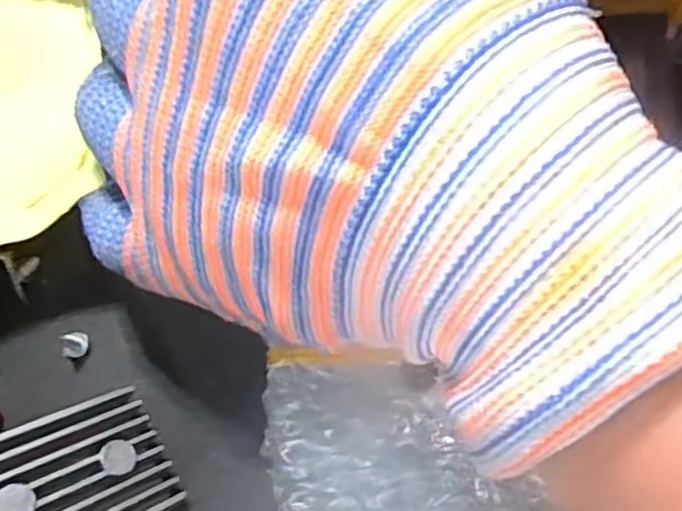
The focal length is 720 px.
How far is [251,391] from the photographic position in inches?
7.29

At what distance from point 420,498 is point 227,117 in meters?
0.087

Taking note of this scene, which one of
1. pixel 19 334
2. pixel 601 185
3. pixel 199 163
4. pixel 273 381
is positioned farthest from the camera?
pixel 19 334

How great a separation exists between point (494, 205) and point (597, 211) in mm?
15

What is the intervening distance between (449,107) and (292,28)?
28 mm

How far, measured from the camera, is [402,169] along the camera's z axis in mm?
114

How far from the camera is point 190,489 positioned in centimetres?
17.8

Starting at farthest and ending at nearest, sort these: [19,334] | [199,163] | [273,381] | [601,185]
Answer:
[19,334], [273,381], [199,163], [601,185]

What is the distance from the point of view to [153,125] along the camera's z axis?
134 mm

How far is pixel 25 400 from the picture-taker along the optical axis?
0.187 metres

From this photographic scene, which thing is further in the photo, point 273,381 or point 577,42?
point 273,381

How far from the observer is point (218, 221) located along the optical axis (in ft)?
0.428

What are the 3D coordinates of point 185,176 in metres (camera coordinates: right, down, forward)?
(-0.028, -0.014, 0.131)

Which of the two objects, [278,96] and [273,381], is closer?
[278,96]

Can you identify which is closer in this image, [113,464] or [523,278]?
[523,278]

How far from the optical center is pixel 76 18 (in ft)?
0.675

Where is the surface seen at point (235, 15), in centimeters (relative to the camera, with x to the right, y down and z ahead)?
(-1.7, -3.8, 11.5)

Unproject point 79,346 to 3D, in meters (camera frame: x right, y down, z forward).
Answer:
(-0.069, 0.024, 0.190)

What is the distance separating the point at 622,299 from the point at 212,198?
70 mm

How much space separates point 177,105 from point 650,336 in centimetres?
8.6

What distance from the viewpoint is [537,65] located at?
0.362 feet

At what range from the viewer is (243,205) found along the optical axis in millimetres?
126
